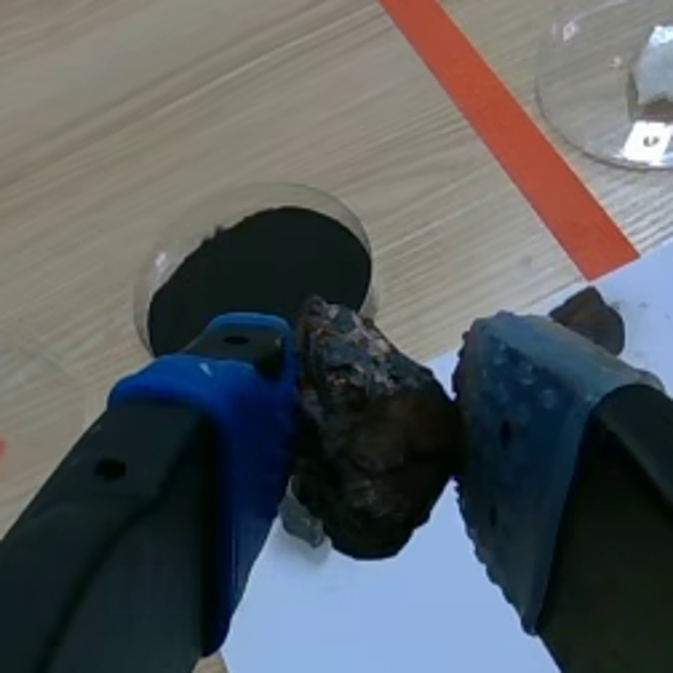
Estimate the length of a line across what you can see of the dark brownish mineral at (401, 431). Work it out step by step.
Actual span: about 2.2 cm
Opposite edges: (297, 426), (460, 434)
Span in pixels = sqrt((460 - 297)^2 + (434 - 426)^2) = 163 px
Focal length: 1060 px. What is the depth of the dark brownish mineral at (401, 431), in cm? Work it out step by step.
Distance = focal length * actual span / span in pixels = 1060 * 2.2 / 163 = 14.3 cm
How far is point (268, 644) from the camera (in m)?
0.311
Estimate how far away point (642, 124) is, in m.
0.379
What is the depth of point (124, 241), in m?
0.411
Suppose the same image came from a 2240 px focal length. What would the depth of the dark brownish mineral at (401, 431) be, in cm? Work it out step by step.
Distance = focal length * actual span / span in pixels = 2240 * 2.2 / 163 = 30.2 cm
